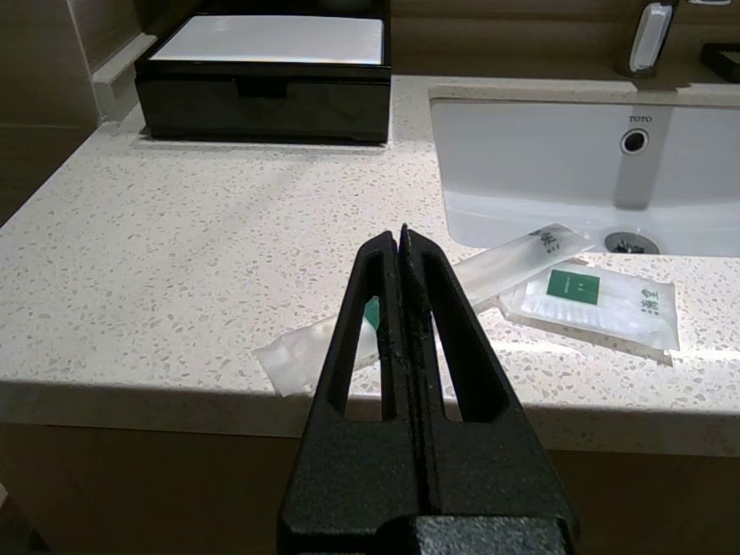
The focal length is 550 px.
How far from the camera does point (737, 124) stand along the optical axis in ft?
2.00

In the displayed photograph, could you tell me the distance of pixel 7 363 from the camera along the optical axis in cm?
29.2

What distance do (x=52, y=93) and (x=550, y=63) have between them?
20.78 inches

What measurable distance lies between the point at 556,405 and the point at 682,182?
1.615 feet

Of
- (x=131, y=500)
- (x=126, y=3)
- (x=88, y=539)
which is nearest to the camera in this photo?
(x=131, y=500)

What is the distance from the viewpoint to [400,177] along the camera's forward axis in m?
0.45

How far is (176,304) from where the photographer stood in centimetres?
32.7

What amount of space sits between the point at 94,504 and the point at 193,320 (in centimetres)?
17.3

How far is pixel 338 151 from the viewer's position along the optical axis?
479 mm

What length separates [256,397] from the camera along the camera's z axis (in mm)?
282

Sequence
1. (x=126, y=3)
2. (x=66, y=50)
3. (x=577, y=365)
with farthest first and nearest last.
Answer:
(x=126, y=3) > (x=66, y=50) > (x=577, y=365)

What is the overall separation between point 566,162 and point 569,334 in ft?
1.29

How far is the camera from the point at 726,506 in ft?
1.13

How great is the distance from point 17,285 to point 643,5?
2.105ft

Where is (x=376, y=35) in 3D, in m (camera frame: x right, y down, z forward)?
(0.006, -0.227, 0.518)

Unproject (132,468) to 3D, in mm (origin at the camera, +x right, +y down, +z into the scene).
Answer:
(-149, 119, 340)

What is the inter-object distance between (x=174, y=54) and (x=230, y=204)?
0.16 m

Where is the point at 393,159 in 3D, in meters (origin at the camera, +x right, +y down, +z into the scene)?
(0.019, -0.099, 0.469)

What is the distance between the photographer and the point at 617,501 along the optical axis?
345 mm

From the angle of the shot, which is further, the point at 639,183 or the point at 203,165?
the point at 639,183

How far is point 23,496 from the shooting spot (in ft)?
1.24

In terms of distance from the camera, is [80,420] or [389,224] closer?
[80,420]

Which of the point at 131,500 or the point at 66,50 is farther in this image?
the point at 66,50
